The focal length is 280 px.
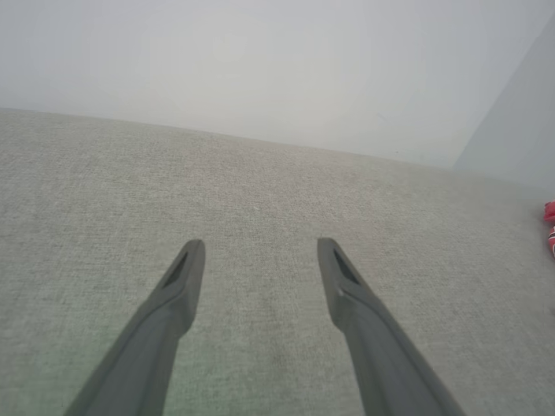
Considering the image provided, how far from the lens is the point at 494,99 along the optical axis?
627 millimetres

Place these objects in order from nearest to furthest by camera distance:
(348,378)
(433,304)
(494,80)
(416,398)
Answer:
(416,398) < (348,378) < (433,304) < (494,80)

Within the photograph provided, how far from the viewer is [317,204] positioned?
0.244 meters

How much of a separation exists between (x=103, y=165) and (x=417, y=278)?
0.829ft

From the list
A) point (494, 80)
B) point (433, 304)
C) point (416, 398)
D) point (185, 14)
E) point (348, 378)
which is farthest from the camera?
point (494, 80)

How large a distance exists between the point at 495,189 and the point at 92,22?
600mm

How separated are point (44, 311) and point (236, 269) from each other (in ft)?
0.312

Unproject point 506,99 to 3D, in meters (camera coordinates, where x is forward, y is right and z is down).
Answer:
(0.635, 0.504, -0.239)

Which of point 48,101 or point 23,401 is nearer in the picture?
point 23,401

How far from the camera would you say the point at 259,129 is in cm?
52.6

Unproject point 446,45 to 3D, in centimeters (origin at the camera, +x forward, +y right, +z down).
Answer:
(52.6, 30.5, -29.4)

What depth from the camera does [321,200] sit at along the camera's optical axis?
9.89 inches

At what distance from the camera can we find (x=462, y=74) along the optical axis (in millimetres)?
570

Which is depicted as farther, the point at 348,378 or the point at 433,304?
the point at 433,304

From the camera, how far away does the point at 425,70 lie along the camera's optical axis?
1.786 feet

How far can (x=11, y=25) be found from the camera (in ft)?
1.150

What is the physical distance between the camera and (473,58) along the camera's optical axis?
555mm

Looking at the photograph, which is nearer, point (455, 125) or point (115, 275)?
point (115, 275)

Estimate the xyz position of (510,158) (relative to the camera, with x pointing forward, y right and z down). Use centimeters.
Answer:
(75.7, 61.1, -13.0)

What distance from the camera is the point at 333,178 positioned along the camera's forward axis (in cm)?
29.5

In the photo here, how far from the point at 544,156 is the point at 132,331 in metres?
1.072

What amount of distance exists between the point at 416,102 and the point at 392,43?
13.5 centimetres

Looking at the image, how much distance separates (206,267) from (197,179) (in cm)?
9.7
